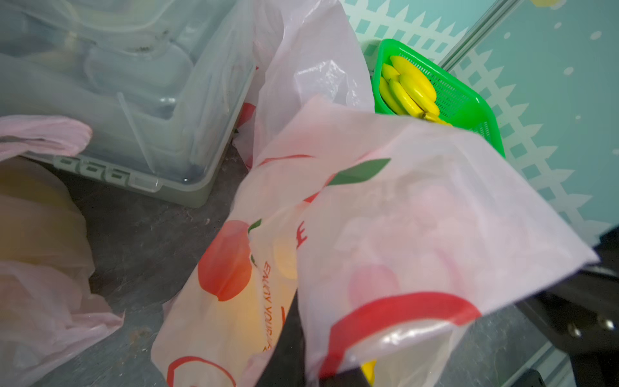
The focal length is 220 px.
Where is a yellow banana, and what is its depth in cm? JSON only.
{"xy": [405, 67], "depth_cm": 53.9}
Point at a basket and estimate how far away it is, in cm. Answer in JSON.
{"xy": [465, 109], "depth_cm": 64.1}
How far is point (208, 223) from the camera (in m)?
0.322
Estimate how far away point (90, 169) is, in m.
0.194
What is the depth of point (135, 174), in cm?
20.3
